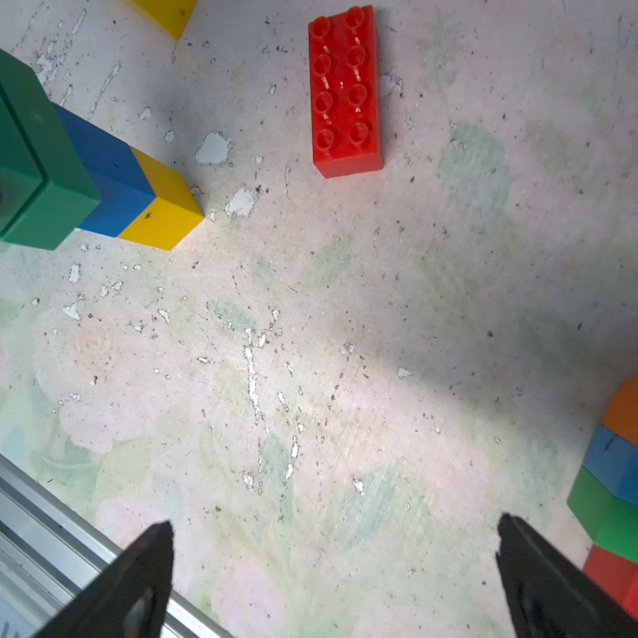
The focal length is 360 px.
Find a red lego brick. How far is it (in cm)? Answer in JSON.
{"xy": [341, 36], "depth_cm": 16.9}
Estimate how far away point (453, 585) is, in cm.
18.0
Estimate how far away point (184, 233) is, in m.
0.21
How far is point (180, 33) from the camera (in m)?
0.21
